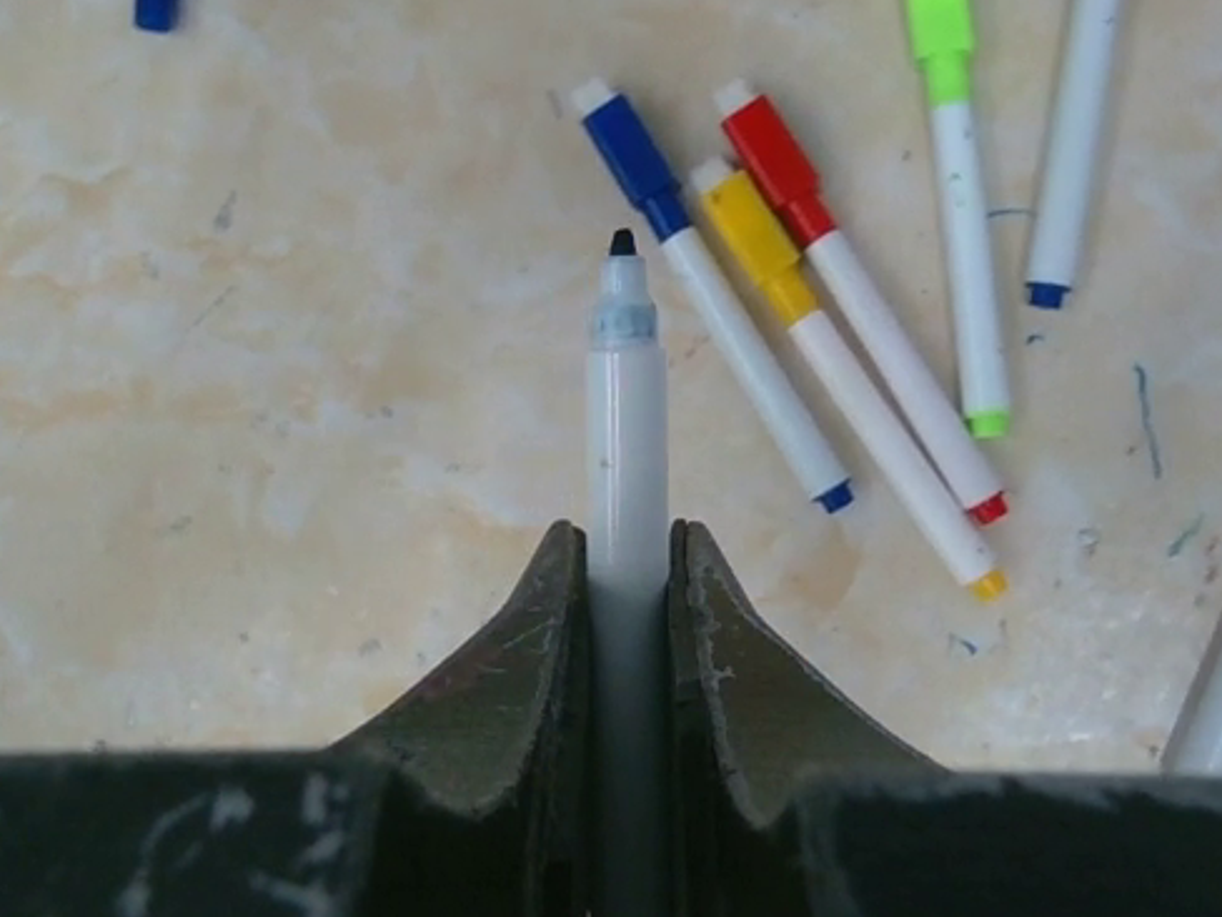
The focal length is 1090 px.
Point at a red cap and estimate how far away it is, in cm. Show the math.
Pixel: (752, 126)
Edge pixels: (740, 108), (822, 234)
Size in the image = sqrt((822 - 740)**2 + (234 - 108)**2) = 150 px
True size ~ 3.3 cm
Distance from the camera = focal length * true size / size in the image = 1090 * 3.3 / 150 = 24.0 cm
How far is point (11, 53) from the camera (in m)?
0.291
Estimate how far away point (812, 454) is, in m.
0.237
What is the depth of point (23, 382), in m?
0.288
